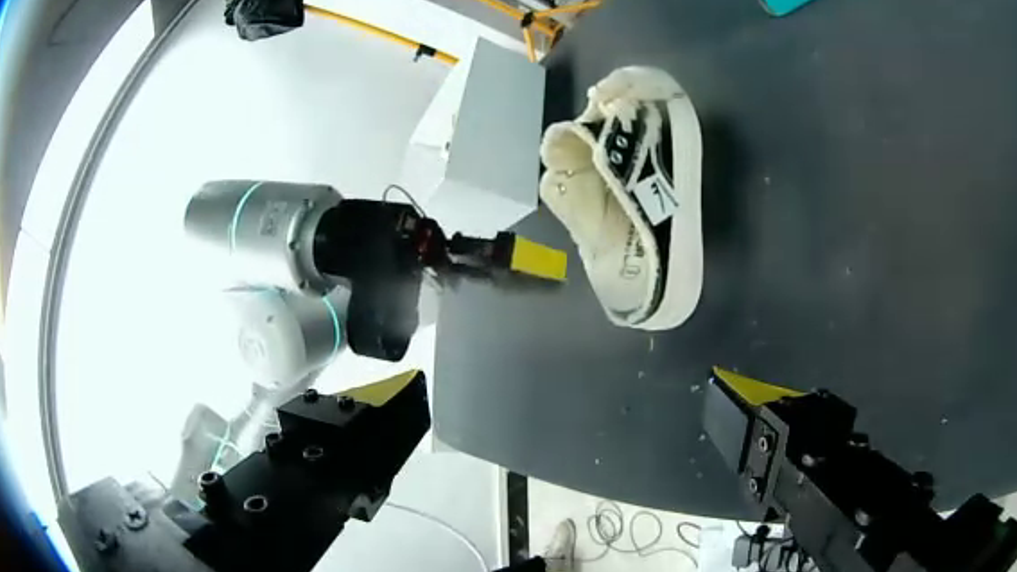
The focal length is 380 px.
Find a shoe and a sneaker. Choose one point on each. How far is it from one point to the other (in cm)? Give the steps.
Shoe: pixel (560, 553), depth ≈ 124.9 cm
Sneaker: pixel (621, 182), depth ≈ 27.1 cm
Offset in the image plane ≈ 140.3 cm
Depth offset = 124.9 - 27.1 = 97.8 cm
Total distance = √(offset in the image plane² + depth offset²) = √(140.3² + 97.8²) = 171.0 cm
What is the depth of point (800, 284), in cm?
21.9
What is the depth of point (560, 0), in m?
2.185
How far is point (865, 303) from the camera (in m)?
0.178
